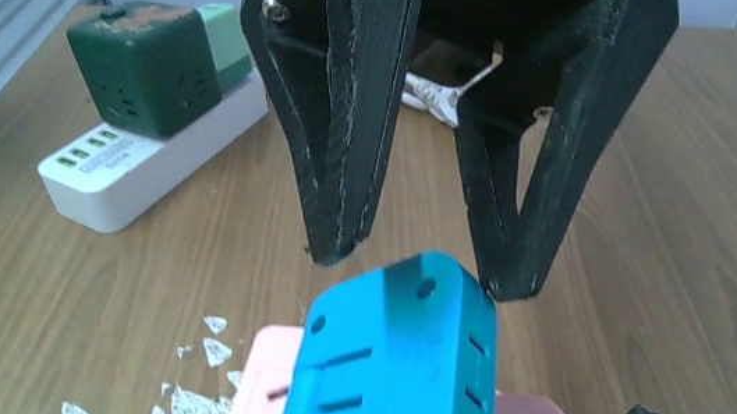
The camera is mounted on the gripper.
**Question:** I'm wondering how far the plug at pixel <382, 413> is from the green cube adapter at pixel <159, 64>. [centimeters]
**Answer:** 26.1 cm.

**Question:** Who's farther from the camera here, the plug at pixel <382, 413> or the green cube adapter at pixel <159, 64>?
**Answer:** The green cube adapter.

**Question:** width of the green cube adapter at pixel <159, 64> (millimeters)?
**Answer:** 72 mm.

